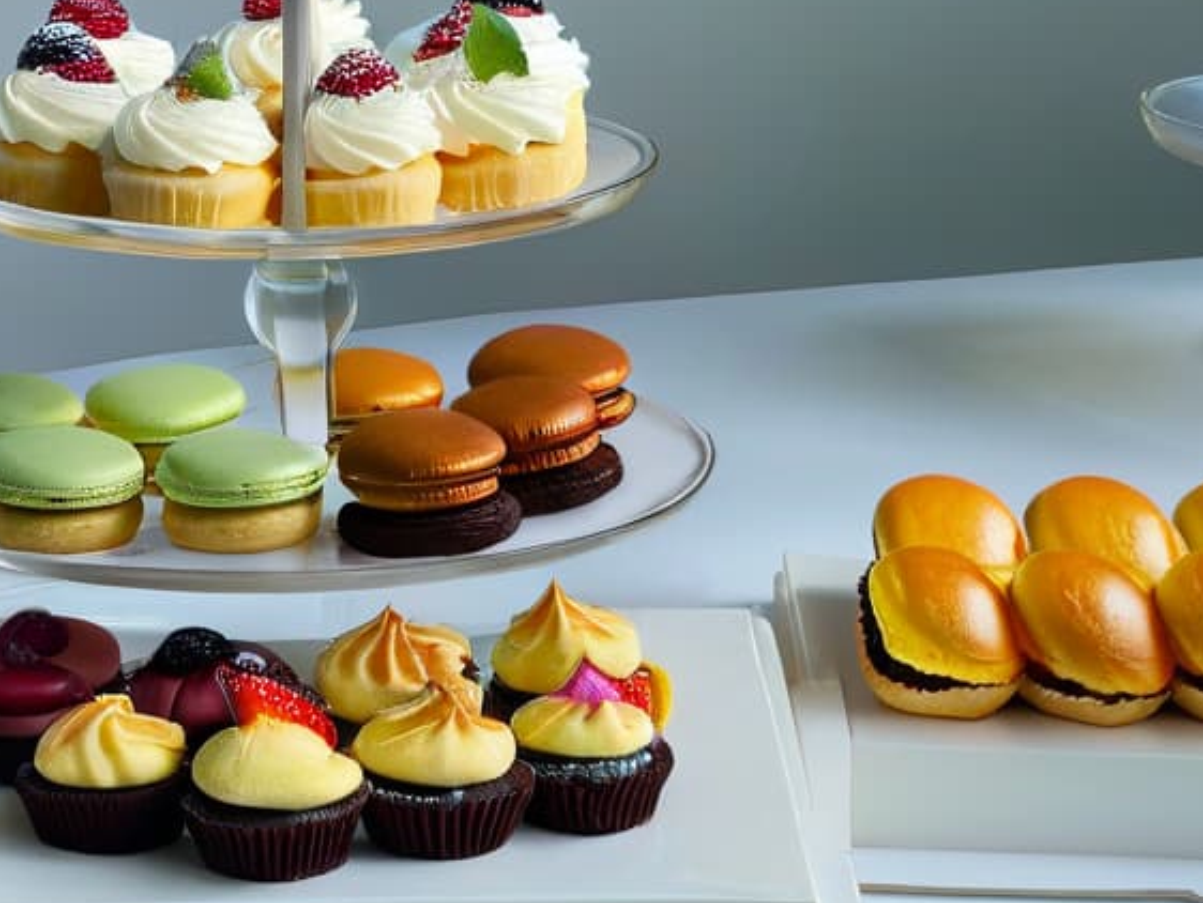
- Along its longest axis, how long is the green macaron near x=240, y=469?
a: 4.9 centimetres
b: 3.1 centimetres
- a: 4.9 centimetres
- Tell me if the chocolate macaron near x=424, y=486 would slide into a 10 centimetres opening without touching the sides.
a: No
b: Yes
- b: Yes
- What is the distance between the camera and the golden choux bun near x=938, y=634?
a: 55.5 centimetres
b: 121.1 centimetres
c: 25.5 centimetres
- b: 121.1 centimetres
- 7.3 centimetres wide hole, the golden choux bun near x=938, y=634 pass or not
a: No
b: Yes
- b: Yes
